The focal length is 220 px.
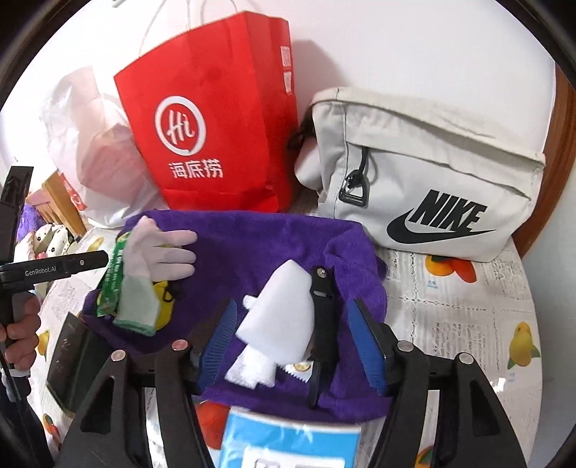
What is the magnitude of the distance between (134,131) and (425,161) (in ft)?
1.27

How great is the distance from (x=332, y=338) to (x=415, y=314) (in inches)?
4.12

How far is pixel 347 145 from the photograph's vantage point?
0.21 metres

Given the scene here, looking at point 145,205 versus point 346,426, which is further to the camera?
point 145,205

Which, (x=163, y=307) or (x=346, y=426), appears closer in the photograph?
(x=346, y=426)

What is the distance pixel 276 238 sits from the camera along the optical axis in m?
0.27

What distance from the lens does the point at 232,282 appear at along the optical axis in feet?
0.81

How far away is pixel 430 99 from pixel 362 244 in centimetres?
24.9

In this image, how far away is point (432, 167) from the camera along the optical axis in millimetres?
180

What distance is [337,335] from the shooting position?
0.18 metres

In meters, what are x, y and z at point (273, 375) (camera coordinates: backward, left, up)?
(-0.165, 0.017, -0.111)

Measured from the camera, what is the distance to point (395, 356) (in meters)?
0.07

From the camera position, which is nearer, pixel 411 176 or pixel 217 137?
pixel 411 176

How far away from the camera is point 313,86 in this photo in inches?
10.33

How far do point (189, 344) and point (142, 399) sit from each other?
0.112 ft

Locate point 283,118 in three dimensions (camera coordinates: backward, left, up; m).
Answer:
(-0.243, 0.011, 0.156)

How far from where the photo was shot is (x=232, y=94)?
0.18 metres
